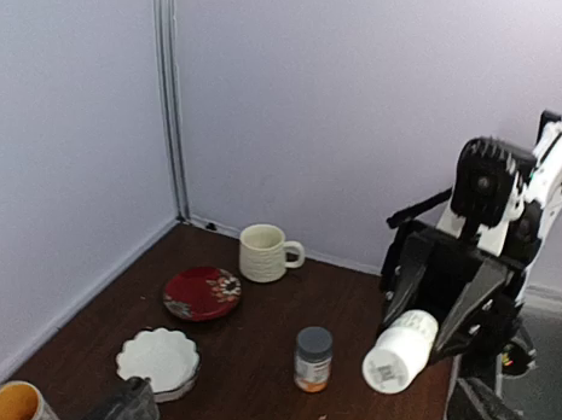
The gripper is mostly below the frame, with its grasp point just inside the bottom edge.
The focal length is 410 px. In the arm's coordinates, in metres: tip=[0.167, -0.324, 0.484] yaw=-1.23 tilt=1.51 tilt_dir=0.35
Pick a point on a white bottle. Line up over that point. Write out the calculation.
White bottle: at (398, 357)
Where the gripper would land: below the image
Offset right in the image ≈ 0.043 m
Offset up in the image ≈ 0.064 m
Image right, in the arm's axes = (cos(yaw), sin(yaw)) = (cos(-1.23), sin(-1.23)) = (0.334, -0.942)
Image up, in the arm's axes = (-sin(yaw), cos(yaw)) = (0.942, 0.334)
Move = offset right * image right + offset up * image up = 0.043 * (0.334, -0.942) + 0.064 * (0.942, 0.334) = (0.075, -0.019) m
Target = tip + move = (0.167, -0.324) + (0.075, -0.019) = (0.242, -0.343) m
Distance to move = sqrt(0.075^2 + (-0.019)^2) = 0.077 m
Already lined up (within 0.02 m)? 0.077 >= 0.02, so no
